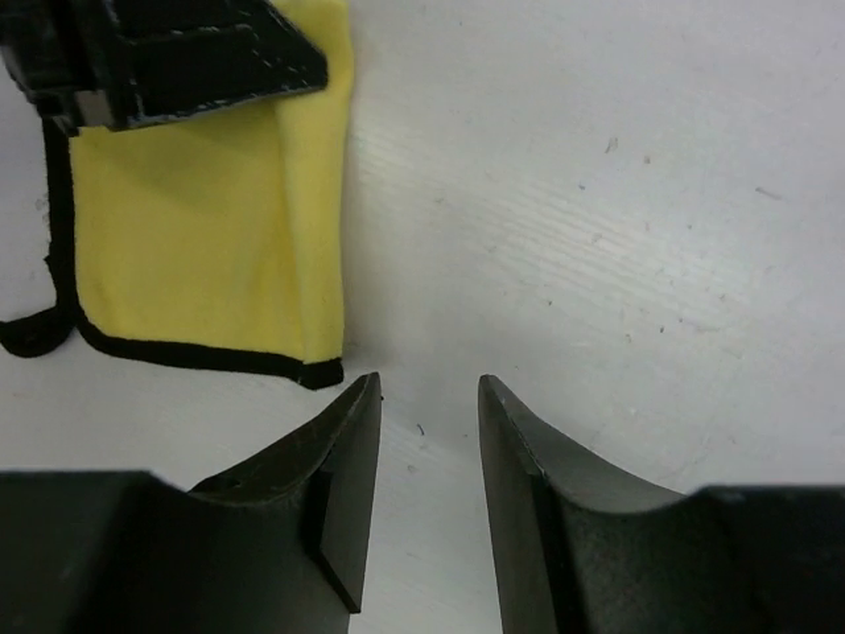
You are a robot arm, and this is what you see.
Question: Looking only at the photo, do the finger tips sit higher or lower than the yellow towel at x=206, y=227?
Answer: lower

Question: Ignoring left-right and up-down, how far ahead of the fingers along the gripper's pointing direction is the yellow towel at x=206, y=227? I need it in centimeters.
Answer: 8.8 centimeters

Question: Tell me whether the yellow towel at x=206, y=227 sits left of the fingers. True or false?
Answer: true

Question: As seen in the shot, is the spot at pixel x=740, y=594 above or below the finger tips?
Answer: below

